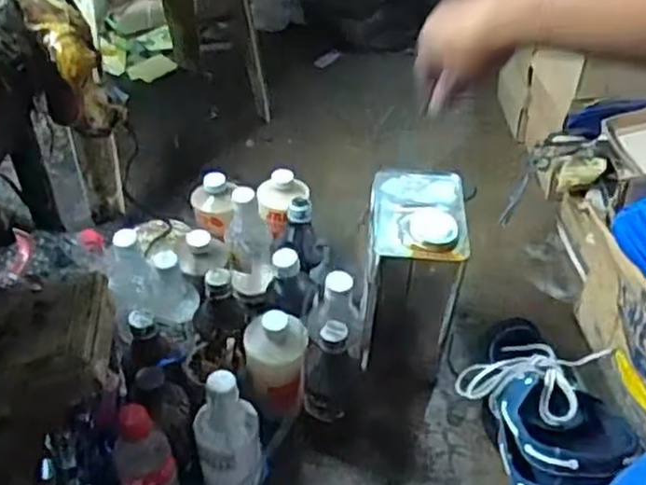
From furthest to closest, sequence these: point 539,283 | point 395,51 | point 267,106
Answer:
1. point 395,51
2. point 267,106
3. point 539,283

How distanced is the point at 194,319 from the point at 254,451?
18.2 cm

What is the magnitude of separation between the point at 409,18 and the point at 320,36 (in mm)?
197

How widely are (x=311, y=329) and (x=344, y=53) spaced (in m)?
0.903

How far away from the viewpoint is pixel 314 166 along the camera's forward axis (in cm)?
129.1

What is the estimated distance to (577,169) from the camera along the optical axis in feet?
3.265

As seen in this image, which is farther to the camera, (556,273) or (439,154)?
(439,154)

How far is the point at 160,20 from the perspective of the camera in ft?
5.156

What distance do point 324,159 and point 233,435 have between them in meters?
0.654

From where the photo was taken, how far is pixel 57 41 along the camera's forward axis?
1.615ft

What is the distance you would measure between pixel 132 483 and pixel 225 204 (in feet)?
1.367

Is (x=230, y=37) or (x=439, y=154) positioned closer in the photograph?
(x=439, y=154)

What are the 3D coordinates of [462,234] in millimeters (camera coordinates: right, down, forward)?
(156, -9, 814)

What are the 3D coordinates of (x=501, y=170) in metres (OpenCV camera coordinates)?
(0.316, -0.128, 1.294)

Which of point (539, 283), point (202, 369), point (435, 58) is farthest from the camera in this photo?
point (539, 283)

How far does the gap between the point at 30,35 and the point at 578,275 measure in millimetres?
848

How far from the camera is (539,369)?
84.4cm

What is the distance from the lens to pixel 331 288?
81.0 cm

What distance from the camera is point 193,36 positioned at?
146.8cm

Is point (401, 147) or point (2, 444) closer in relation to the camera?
point (2, 444)

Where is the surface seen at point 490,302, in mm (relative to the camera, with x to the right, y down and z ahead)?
(233, 84, 1020)

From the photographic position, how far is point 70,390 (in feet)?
1.800

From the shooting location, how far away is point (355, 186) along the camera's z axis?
4.122 feet
